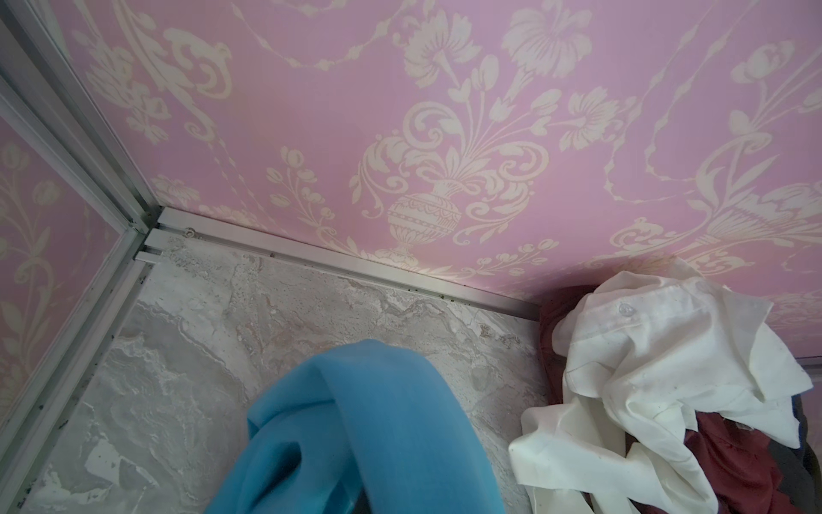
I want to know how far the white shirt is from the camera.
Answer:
roughly 301 millimetres
